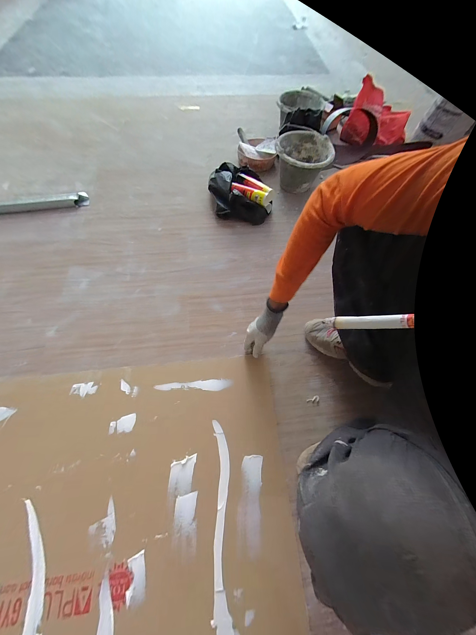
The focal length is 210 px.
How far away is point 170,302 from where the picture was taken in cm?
77.4

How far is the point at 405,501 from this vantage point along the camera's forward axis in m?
0.171

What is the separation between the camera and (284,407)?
635 mm

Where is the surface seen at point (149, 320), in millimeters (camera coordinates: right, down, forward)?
(-313, 11, 744)

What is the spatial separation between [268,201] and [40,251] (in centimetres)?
95.3

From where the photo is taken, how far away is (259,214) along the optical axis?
36.12 inches

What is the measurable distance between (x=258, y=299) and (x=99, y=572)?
2.666ft

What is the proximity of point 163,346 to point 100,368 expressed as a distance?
0.648ft

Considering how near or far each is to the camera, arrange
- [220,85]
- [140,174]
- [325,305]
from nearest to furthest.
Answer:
[325,305], [140,174], [220,85]

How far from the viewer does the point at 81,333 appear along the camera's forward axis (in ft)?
2.320

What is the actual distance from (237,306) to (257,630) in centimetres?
78.3

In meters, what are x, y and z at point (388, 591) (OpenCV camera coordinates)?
(0.107, 0.196, 0.151)

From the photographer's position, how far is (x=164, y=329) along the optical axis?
731 millimetres

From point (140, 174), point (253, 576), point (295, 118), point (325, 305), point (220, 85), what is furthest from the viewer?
point (220, 85)

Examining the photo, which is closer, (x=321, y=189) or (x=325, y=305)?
(x=321, y=189)

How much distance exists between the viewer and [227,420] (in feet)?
2.000

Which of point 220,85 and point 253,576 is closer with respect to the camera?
point 253,576

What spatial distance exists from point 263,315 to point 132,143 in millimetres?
1328

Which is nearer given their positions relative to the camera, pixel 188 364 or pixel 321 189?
pixel 321 189

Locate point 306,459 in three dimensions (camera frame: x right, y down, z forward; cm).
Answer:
(17.6, 36.5, 54.1)

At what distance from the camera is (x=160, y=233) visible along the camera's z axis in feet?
2.969

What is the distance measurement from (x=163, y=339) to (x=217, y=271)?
1.092 ft

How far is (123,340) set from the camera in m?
0.707
